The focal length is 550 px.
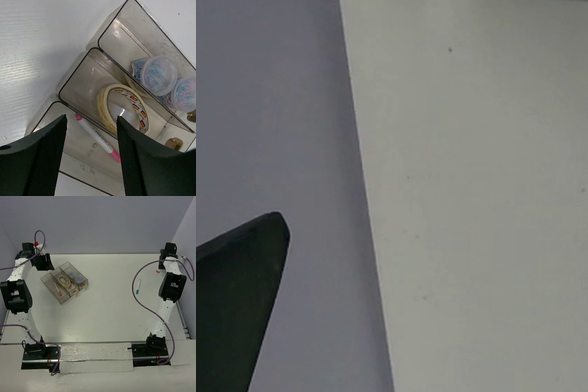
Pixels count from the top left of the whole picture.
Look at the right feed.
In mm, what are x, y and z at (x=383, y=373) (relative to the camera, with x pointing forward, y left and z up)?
(353, 4, -111)

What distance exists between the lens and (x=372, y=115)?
254 mm

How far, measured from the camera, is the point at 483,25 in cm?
18.5

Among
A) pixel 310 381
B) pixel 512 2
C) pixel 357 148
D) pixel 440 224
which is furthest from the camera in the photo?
pixel 310 381

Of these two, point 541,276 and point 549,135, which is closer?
point 549,135

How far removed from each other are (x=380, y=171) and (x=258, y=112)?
0.208 ft

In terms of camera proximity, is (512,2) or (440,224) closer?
(512,2)

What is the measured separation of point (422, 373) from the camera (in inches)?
12.54

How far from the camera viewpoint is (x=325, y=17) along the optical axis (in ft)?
0.799

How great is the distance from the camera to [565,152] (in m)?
0.181

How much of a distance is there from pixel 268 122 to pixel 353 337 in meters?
0.142

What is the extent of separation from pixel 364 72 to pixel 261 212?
0.078 meters

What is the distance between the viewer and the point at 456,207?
23.6cm

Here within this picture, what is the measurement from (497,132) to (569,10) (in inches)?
2.19

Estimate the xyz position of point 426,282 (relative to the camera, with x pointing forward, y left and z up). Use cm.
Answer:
(27.7, -1.8, -4.3)

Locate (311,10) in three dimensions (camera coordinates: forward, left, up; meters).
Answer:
(0.238, 0.035, 0.081)

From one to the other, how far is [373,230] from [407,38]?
0.372 feet

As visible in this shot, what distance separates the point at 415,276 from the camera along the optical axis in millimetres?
283

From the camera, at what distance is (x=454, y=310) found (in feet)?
0.886

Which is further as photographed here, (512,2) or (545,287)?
(545,287)

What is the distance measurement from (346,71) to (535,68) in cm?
11.0

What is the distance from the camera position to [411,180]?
25.3cm

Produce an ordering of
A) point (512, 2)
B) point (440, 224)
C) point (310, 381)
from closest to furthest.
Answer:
point (512, 2) < point (440, 224) < point (310, 381)
